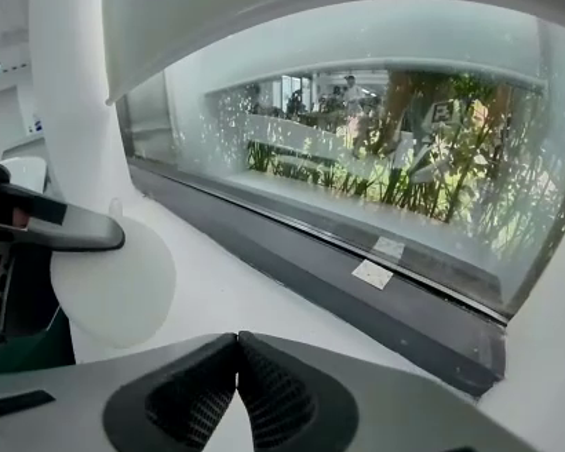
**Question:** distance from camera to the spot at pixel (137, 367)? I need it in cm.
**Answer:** 5 cm

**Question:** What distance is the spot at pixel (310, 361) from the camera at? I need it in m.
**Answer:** 0.07 m

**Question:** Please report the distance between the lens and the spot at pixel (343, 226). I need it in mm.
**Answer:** 354 mm

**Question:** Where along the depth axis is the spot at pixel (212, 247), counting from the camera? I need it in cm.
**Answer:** 36 cm

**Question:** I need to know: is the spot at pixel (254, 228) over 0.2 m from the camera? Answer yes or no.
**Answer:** yes

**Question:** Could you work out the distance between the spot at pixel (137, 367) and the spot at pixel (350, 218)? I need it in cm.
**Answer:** 38 cm

